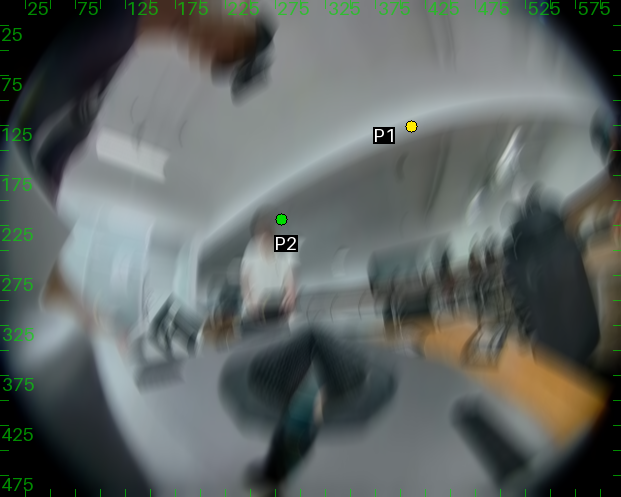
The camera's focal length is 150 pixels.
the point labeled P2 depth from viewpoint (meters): 4.4
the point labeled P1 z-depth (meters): 1.0
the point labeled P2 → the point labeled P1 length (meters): 3.9
